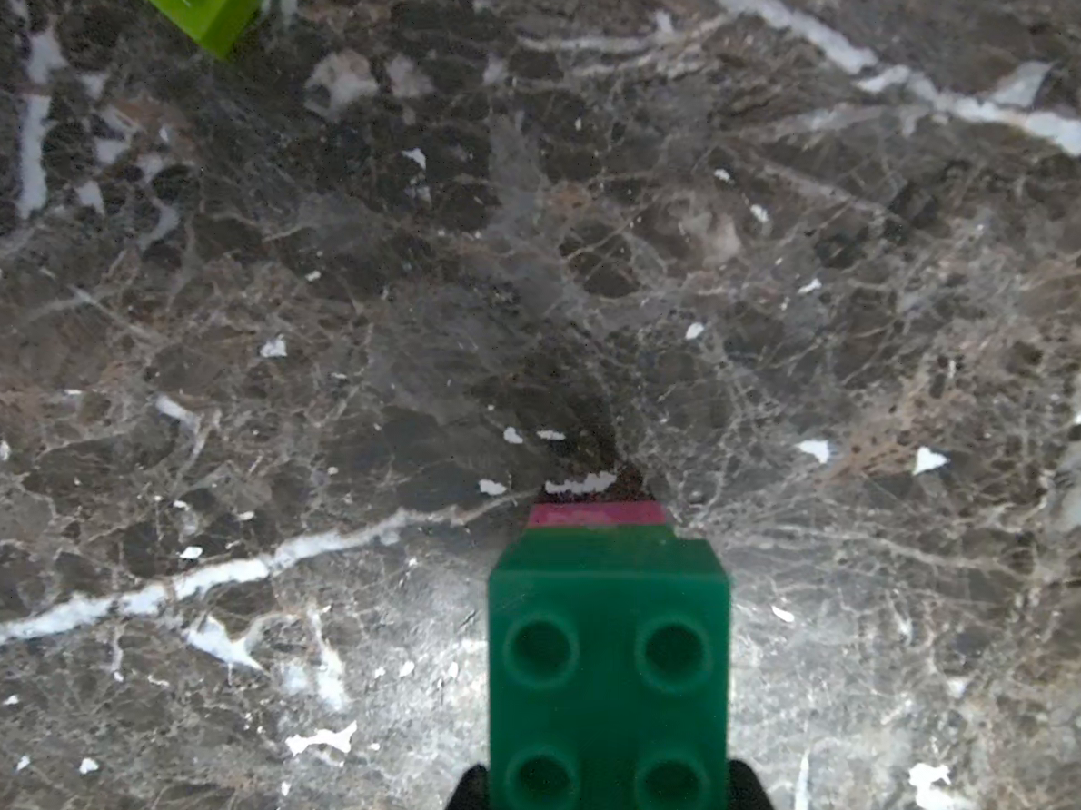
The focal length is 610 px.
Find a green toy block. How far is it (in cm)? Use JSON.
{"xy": [604, 602], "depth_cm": 7.6}
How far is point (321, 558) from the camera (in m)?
0.15
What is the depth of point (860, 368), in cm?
14.9
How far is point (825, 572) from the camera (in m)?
0.15
